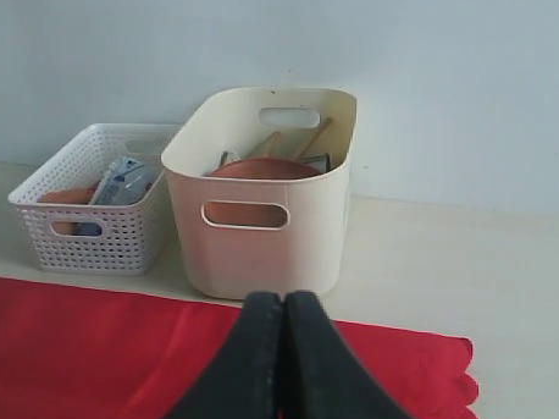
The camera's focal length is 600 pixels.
Camera distance of point (x=274, y=224)? Tell me briefly.
It's roughly 54.9 cm from the lens.
From the camera's viewpoint, is point (x=546, y=321) closer in than point (x=270, y=23)? (Y/N)
Y.
i need the depth for point (x=452, y=296)
Tell me briefly.
59.3 cm from the camera.
What's the z-distance of point (x=194, y=229) from the camera? Tell me briefly.
I'd say 56.0 cm.
Need depth of point (x=361, y=82) from the camera. Tell me briefly.
Around 69.3 cm.
